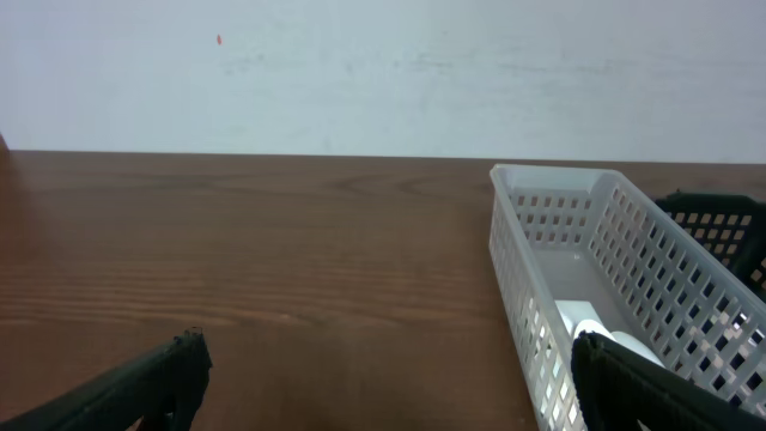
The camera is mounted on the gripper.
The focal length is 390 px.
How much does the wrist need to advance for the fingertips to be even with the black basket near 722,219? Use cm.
Around 24.6 centimetres to go.
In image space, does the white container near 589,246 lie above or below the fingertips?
In the 2D image, the white container near 589,246 is above the fingertips.
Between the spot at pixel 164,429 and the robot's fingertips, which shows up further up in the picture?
The robot's fingertips are further up in the picture.
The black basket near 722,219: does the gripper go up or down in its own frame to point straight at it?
For pointing at the black basket near 722,219, the required vertical shift in the gripper frame is down.
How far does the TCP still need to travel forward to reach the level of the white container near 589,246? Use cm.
That'd be 28.1 centimetres.
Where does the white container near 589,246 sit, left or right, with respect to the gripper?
From what I can see, right.
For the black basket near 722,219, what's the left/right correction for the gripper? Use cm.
30.9 centimetres right, approximately.
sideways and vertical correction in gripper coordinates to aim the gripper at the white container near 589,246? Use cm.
The gripper should go 21.3 centimetres right and 13.5 centimetres down.
